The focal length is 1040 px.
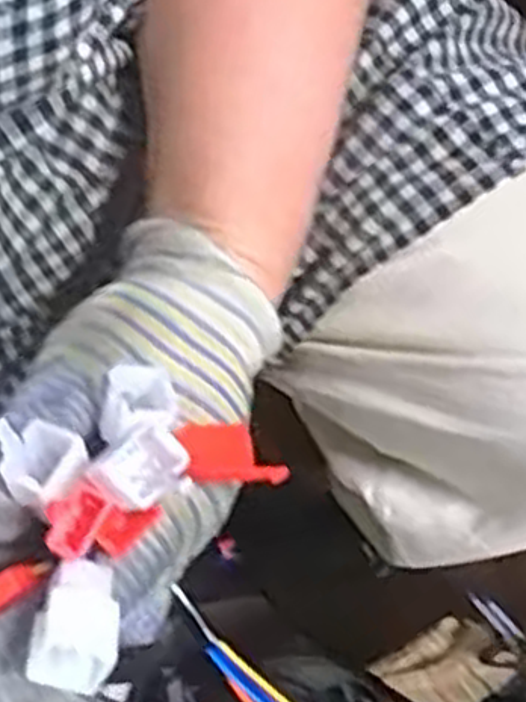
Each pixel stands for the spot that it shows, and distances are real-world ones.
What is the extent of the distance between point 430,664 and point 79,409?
0.626 feet

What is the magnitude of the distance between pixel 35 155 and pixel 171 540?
0.151m

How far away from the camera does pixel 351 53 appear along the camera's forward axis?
0.376 metres

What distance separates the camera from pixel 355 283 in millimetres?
361

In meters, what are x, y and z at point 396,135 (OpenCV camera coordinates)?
(0.046, -0.074, 0.357)

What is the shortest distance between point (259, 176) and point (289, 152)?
0.053 ft

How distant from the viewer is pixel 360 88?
377mm

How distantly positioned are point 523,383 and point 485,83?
0.108 m

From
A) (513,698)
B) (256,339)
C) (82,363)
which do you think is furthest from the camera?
(513,698)

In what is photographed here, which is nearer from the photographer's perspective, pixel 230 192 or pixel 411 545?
pixel 230 192

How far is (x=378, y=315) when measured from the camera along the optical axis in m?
0.359

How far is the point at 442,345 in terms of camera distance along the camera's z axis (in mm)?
345

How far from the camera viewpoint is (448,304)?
343mm

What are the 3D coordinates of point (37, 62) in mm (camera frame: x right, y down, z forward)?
(-62, -80, 297)

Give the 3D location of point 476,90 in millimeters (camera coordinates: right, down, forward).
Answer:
(74, -91, 357)

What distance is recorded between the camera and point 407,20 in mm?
378

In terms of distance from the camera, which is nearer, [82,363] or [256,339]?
[82,363]

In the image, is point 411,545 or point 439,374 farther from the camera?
point 411,545

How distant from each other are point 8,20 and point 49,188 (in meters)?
0.104

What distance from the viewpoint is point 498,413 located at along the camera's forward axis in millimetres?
341

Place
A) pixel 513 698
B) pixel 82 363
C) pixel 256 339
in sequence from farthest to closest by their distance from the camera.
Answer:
pixel 513 698, pixel 256 339, pixel 82 363

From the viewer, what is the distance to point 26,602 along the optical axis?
0.930ft

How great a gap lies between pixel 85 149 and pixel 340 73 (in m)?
0.095
